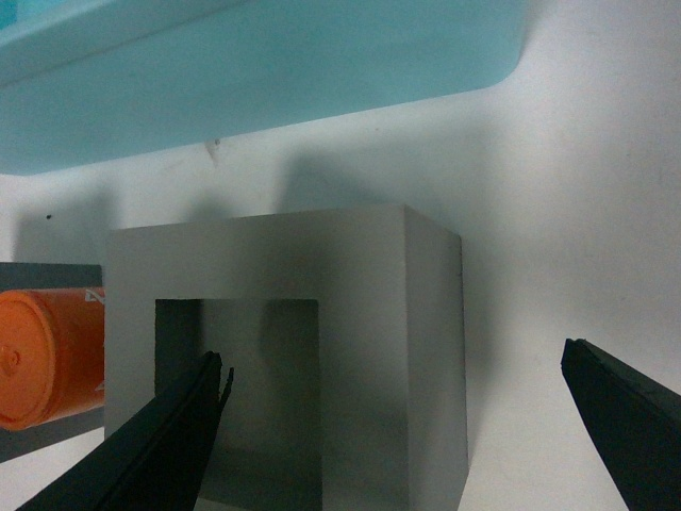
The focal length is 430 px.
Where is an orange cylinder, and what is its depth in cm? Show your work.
Location: (50, 327)
Edge pixels: (52, 290), (52, 419)
Apparent size = 419 - 290 = 129 px
Physical size ~ 4.3 cm
Depth = focal length * physical size / apparent size = 430 * 4.3 / 129 = 14.3 cm
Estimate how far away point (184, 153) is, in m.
0.220
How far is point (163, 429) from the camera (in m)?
0.074
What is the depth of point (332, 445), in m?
0.092
